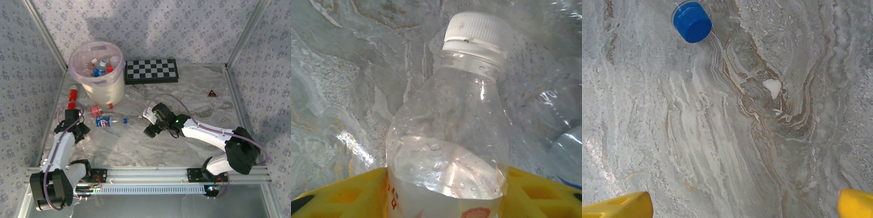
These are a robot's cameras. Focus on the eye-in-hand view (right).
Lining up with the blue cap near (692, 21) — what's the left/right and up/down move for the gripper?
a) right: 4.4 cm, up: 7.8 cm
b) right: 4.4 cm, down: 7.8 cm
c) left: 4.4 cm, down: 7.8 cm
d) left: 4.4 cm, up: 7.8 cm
d
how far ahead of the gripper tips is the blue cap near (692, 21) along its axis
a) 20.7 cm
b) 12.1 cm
b
